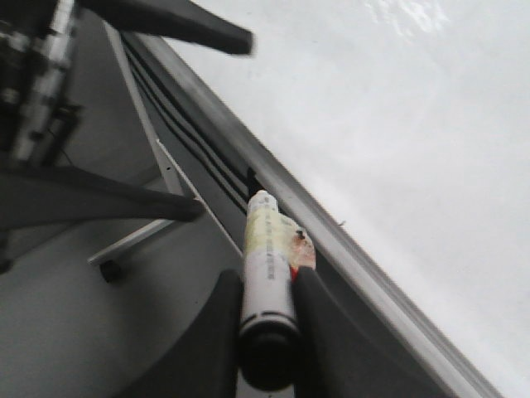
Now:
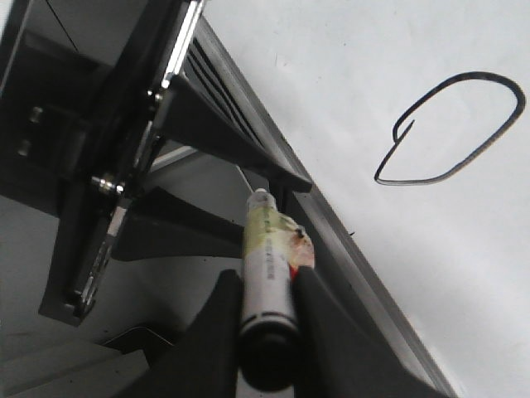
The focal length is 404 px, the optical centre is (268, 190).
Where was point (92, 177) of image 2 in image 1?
moved
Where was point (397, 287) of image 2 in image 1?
[397, 268]
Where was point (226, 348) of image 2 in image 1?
on the gripper
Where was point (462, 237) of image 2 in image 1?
[454, 195]
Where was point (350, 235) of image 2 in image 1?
[341, 226]
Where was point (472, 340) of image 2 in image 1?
[484, 303]
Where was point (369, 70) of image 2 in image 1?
[340, 59]
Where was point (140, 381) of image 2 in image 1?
on the gripper
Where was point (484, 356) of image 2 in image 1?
[501, 317]
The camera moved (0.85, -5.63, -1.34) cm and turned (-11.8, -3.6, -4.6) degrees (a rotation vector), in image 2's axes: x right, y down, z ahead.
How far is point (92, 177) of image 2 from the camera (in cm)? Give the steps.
In image 1: it moved, so can't triangulate
Depth by eye ≈ 15.4 cm
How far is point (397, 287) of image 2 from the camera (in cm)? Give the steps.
In image 1: (397, 268)
Lens distortion: small
With the camera's turn undone = (397, 268) rotated by (11.8, 3.6, 4.6) degrees = (419, 196)
Parallax in y = 196 - 287 = -91 px
Pixels from centre = 196 - 190 = 6 px
Depth = (focal length * move down - pixels from centre * move ahead) / parallax = (404 * (-5.63) - 6 * (-1.34)) / (-91) = (-2274.52 - (-8.04)) / (-91) = -2266.48 / (-91) = 24.9 cm
